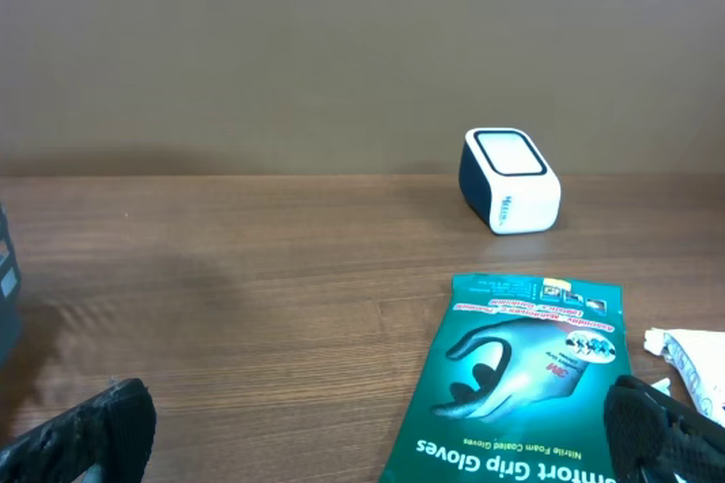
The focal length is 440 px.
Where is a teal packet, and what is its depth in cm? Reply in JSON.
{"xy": [503, 423], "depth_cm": 26.5}
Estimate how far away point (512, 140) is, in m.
0.54
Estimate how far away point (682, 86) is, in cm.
63.6
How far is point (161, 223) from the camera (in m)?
0.48
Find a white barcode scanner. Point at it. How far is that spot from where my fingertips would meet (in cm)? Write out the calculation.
Where the fingertips would meet: pixel (379, 402), depth ~ 9.5 cm
White barcode scanner: pixel (509, 182), depth ~ 48.6 cm
Ahead = object depth - fingertip depth = 48.6 - 9.5 = 39.1 cm
Right of the fingertips ~ 13.9 cm
Down from the fingertips ~ -10.3 cm
Distance = sqrt(ahead**2 + right**2 + down**2) = sqrt(39.1**2 + 13.9**2 + (-10.3)**2) = 42.8 cm
